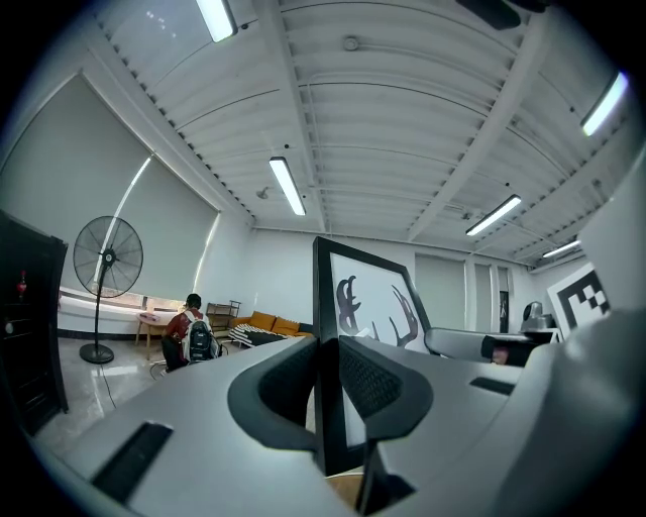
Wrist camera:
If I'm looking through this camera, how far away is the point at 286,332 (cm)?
271.3 centimetres
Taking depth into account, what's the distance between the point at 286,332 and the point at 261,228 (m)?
2.570 metres
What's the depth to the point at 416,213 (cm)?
246.2 centimetres
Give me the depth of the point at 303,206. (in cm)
230.6 centimetres
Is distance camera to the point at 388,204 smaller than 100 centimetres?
No
